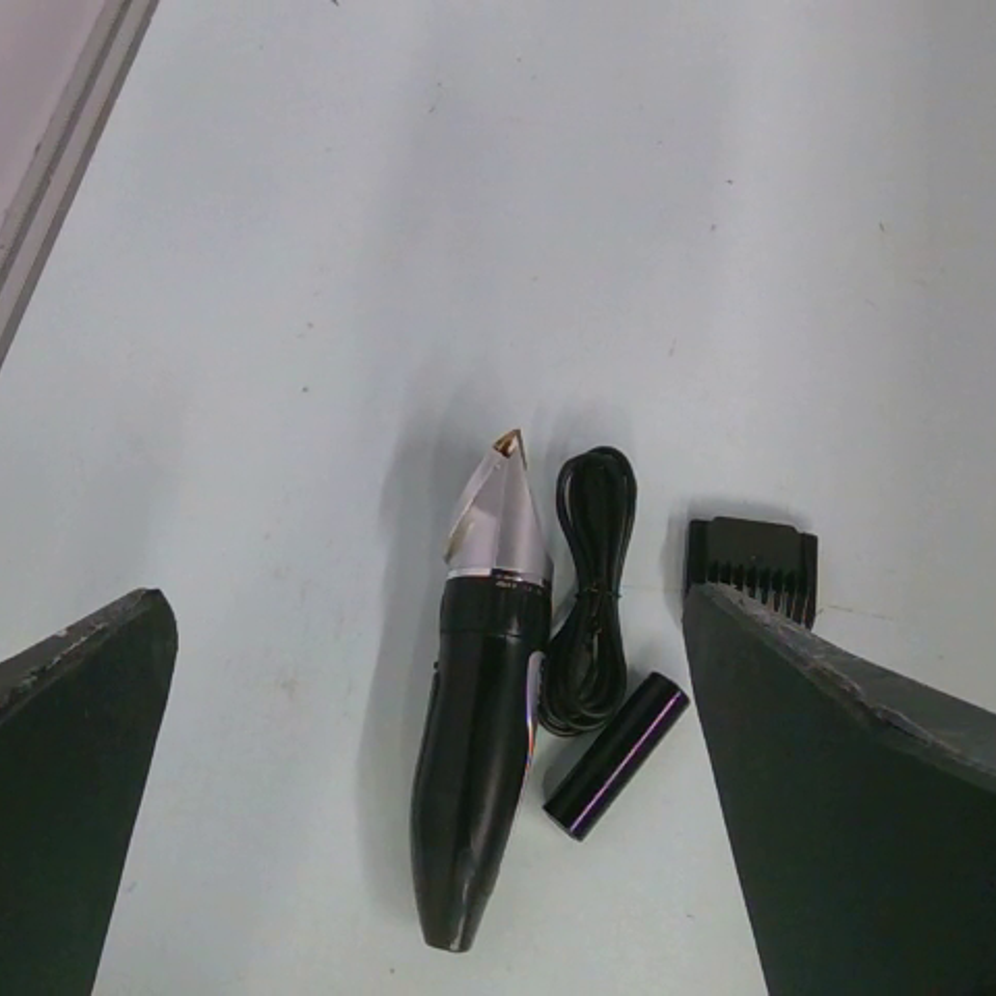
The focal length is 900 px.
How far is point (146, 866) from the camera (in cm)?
32.6
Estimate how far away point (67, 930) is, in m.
0.11
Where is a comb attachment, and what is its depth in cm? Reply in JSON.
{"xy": [750, 561], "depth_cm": 34.1}
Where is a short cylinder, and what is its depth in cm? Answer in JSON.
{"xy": [617, 752], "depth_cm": 31.6}
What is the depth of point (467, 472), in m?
0.37
